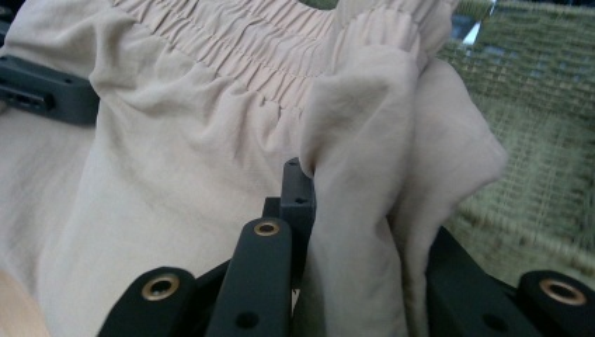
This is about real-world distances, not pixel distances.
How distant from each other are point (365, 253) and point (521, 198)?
297 millimetres

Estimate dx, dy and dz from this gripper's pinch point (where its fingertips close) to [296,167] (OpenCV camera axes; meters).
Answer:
(-0.009, -0.007, -0.023)

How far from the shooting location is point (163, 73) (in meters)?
0.113

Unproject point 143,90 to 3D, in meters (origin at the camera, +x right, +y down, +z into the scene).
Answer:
(-0.057, -0.029, 0.113)

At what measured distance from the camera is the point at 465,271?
2.38 inches

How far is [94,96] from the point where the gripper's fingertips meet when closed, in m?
0.102

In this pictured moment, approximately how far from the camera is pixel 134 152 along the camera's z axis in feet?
0.380

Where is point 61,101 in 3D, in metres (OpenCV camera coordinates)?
(-0.097, -0.027, 0.124)

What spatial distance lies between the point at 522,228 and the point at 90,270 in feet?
1.028

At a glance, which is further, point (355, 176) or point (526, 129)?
point (526, 129)

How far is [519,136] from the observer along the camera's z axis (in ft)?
1.084

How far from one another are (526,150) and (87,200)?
1.248ft

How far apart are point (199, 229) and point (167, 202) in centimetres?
1.6

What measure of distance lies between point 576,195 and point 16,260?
397 mm

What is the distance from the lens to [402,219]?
0.062m

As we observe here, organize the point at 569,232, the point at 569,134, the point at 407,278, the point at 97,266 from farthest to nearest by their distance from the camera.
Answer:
the point at 569,134 > the point at 569,232 > the point at 97,266 > the point at 407,278

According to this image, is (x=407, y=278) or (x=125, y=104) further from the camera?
(x=125, y=104)

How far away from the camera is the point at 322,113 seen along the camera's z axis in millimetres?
72

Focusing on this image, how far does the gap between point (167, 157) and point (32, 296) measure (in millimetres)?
69

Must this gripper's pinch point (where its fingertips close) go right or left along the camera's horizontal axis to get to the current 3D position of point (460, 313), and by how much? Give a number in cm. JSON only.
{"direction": "right", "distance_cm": 1.9}

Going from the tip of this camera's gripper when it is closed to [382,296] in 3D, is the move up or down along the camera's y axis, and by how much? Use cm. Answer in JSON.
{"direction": "down", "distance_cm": 1.8}

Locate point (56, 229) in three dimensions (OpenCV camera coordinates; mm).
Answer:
(-94, 24, 119)

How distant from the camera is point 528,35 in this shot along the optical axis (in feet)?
0.990

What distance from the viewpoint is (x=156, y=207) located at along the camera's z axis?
10.6cm

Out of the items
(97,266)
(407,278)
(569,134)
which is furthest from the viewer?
(569,134)

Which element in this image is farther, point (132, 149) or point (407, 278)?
point (132, 149)

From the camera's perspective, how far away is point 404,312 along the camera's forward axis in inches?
2.40
